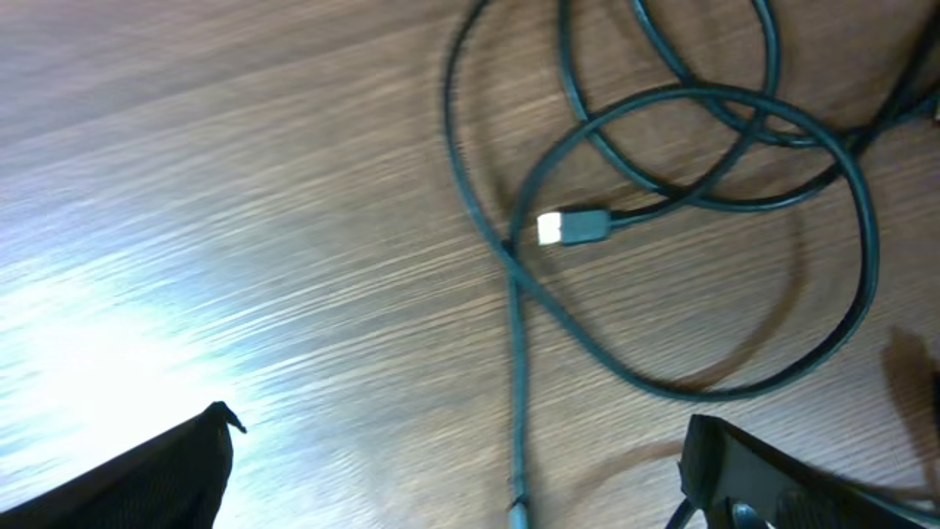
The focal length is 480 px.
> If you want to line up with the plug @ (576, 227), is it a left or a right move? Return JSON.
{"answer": "right"}
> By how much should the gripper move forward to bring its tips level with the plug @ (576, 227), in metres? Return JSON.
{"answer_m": 0.11}
